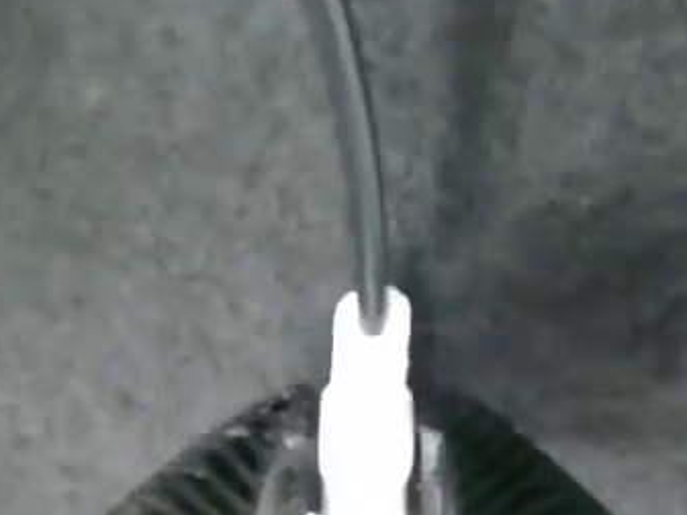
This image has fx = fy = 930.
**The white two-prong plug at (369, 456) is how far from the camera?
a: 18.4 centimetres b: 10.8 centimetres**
b

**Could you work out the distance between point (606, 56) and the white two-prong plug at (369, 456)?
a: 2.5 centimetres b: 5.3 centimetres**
b

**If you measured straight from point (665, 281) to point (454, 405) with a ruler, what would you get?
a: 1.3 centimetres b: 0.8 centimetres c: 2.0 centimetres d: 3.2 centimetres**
d

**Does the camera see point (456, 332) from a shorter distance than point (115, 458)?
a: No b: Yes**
b

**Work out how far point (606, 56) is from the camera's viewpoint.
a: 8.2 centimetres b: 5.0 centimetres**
a

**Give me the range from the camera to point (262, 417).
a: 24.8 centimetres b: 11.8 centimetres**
b

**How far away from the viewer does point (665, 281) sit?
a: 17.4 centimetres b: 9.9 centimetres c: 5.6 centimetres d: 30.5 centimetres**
b

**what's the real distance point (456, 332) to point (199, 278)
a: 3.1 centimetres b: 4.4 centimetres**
a

